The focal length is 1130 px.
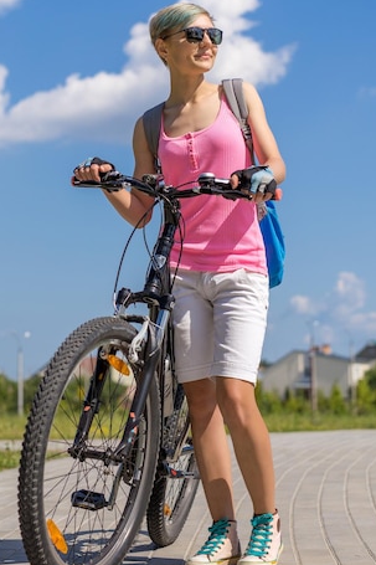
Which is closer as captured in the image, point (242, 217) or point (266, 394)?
point (242, 217)

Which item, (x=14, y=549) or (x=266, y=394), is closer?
(x=14, y=549)

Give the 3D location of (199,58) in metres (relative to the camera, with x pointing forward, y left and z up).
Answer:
(4.57, -0.05, 0.90)

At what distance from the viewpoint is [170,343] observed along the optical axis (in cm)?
459

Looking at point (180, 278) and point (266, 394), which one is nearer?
point (180, 278)

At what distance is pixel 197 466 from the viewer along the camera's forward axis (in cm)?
480

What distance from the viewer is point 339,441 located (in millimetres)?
13320

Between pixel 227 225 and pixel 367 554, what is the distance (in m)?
1.57

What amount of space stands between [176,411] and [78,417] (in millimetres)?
746

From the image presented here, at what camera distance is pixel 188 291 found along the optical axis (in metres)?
4.61

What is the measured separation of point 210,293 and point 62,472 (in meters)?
0.92

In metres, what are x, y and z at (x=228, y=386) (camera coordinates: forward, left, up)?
(4.50, -0.16, -0.41)

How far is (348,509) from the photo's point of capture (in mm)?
6519

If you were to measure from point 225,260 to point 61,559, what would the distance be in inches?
53.7

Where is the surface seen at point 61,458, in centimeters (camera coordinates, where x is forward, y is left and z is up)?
(445, 50, -69)

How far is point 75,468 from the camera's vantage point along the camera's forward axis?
165 inches

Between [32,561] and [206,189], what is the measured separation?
4.87 ft

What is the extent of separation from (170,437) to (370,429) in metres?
13.5

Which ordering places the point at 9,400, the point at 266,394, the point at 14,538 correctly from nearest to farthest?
the point at 14,538 → the point at 266,394 → the point at 9,400

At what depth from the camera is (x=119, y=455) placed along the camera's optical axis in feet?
13.6

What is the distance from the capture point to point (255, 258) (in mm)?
4584

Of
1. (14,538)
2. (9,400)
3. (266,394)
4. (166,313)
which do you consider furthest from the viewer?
(9,400)

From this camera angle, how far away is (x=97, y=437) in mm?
4123
